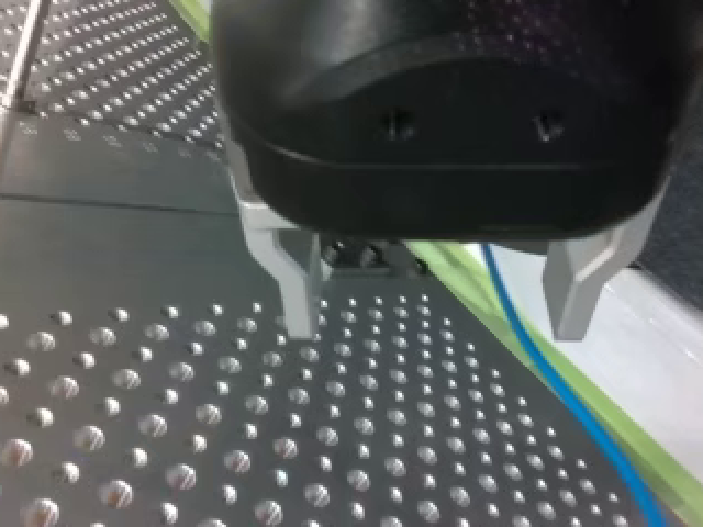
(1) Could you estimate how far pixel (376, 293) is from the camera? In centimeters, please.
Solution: 35.0 cm
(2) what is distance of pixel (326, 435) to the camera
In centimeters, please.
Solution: 24.6 cm
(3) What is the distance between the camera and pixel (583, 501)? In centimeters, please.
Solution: 28.5 cm
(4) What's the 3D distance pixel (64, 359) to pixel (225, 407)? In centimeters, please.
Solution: 5.3 cm
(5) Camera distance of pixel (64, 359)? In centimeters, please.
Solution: 21.5 cm
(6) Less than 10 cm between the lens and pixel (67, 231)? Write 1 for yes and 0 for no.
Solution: 0
